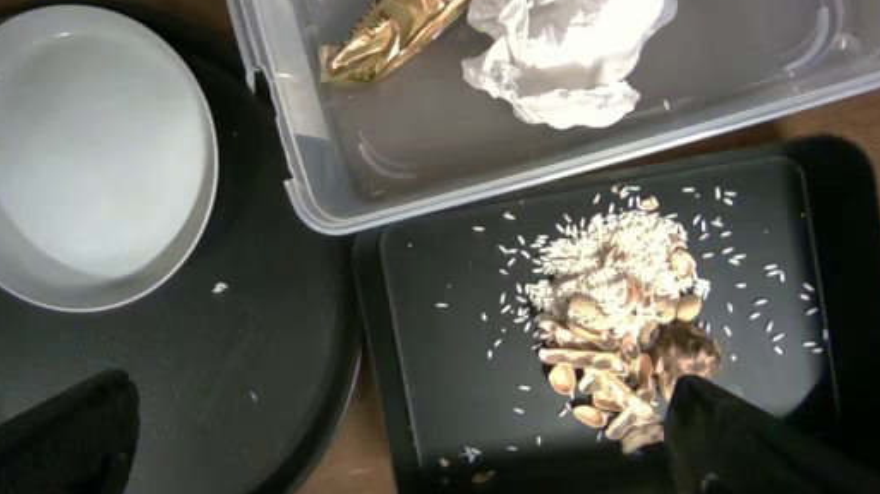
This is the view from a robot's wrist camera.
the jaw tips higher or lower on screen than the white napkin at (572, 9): lower
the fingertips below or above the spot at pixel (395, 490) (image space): above
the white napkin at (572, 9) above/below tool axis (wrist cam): up 4.2 cm
